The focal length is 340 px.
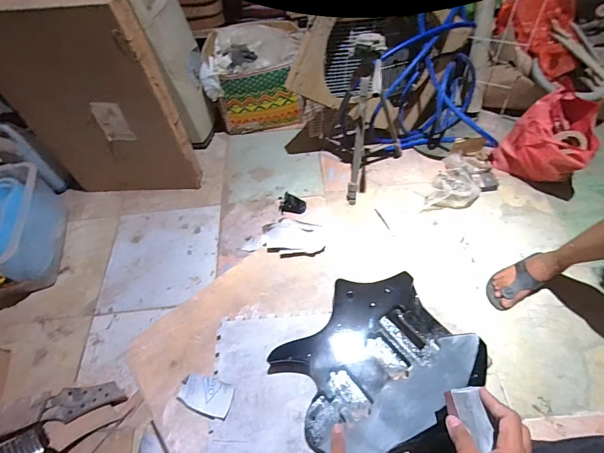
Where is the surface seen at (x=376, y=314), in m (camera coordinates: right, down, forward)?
(0.127, 0.150, 0.587)

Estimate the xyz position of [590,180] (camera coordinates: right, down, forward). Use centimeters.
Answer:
(109.1, -17.5, 130.0)

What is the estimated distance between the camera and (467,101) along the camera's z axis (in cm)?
141.8

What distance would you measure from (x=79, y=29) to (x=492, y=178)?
144.0 centimetres

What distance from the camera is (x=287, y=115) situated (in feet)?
4.835

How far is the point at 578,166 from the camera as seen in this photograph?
3.585ft

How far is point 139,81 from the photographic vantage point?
0.992 metres

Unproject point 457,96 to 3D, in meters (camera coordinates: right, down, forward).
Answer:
(0.670, -0.561, 1.485)

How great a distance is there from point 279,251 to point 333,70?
30.70 inches

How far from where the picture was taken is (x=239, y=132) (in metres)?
1.480

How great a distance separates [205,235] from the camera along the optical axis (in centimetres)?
125.2

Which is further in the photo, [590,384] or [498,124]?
[498,124]

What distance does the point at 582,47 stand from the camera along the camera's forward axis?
130.2cm

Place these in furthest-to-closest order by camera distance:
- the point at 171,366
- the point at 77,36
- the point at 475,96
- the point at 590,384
the point at 475,96 > the point at 77,36 > the point at 590,384 > the point at 171,366

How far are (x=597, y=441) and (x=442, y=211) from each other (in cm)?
88.8

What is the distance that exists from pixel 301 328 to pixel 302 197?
2.472ft

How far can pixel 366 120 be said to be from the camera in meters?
1.229

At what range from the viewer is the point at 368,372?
1.773 feet

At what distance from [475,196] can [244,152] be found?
0.915 m

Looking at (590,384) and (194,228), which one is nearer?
(590,384)

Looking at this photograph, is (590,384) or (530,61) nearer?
(590,384)

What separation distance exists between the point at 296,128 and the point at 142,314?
0.955 metres

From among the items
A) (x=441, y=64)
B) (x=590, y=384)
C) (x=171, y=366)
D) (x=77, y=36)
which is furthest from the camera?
(x=441, y=64)
